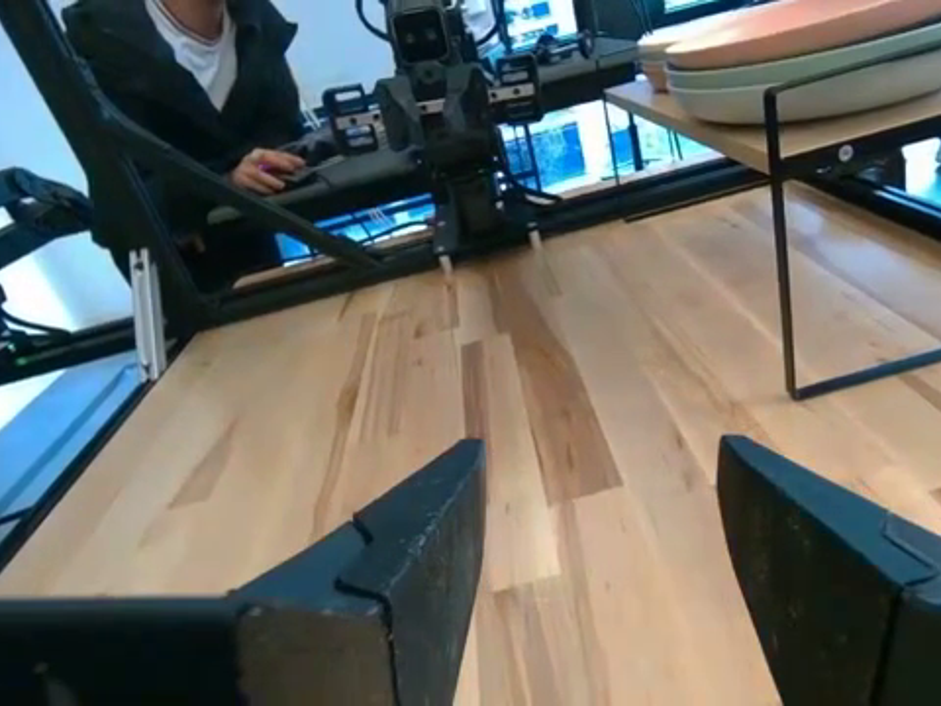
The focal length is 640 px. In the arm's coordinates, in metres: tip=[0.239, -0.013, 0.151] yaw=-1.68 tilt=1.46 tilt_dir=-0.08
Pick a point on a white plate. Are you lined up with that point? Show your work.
White plate: pixel (892, 81)
Spot straight below the gripper: below the picture
Gap right in the picture ≈ 0.168 m
Gap up in the picture ≈ 0.257 m
Picture right, in the arm's axes = (cos(yaw), sin(yaw)) = (cos(-1.68), sin(-1.68)) = (-0.109, -0.994)
Picture up, in the arm's axes = (-sin(yaw), cos(yaw)) = (0.994, -0.109)
Move = gap right × picture right + gap up × picture up = 0.168 × (-0.109, -0.994) + 0.257 × (0.994, -0.109) = (0.237, -0.195) m
New position = tip + move = (0.239, -0.013) + (0.237, -0.195) = (0.476, -0.208) m
Distance to move = √(0.237² + (-0.195)²) = 0.307 m
Lined up (within 0.02 m)? 0.307 ≥ 0.02, so no
